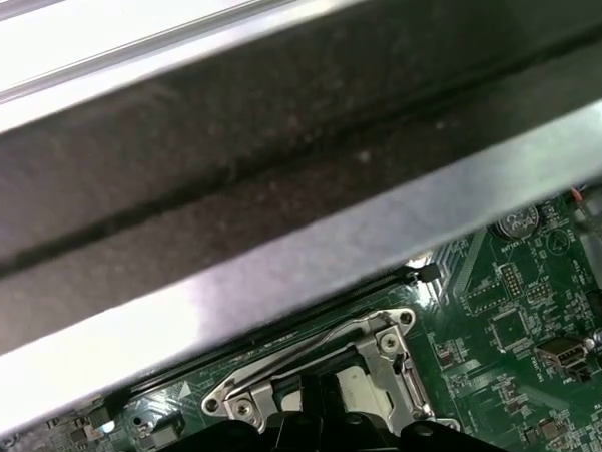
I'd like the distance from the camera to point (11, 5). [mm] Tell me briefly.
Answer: Somewhere near 186 mm.
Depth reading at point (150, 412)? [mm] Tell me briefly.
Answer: Close to 168 mm.
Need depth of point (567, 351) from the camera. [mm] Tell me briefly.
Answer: Approximately 176 mm.
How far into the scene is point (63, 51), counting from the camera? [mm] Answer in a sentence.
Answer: It's about 188 mm away.
